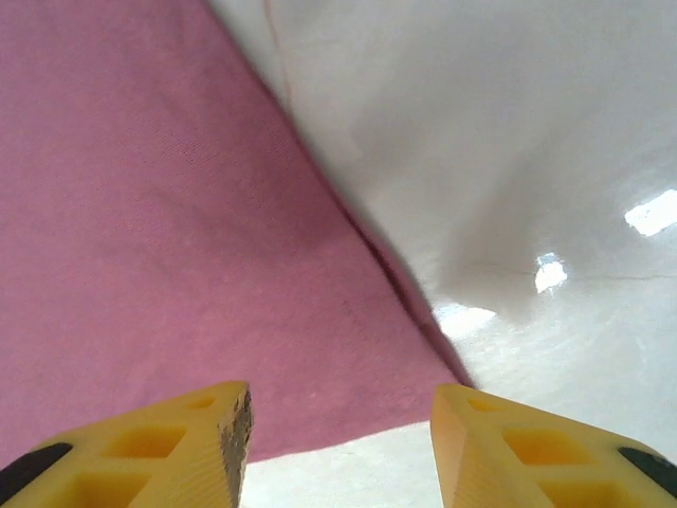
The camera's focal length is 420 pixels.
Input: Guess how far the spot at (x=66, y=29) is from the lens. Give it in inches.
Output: 4.4 inches.
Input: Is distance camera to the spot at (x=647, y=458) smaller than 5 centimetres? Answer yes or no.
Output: No.
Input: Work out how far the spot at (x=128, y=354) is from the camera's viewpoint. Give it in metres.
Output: 0.154 metres.
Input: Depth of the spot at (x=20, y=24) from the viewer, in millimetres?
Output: 115 millimetres.
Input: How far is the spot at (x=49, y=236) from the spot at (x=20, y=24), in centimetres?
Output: 6.5 centimetres.
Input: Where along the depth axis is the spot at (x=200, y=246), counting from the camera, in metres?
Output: 0.128 metres.
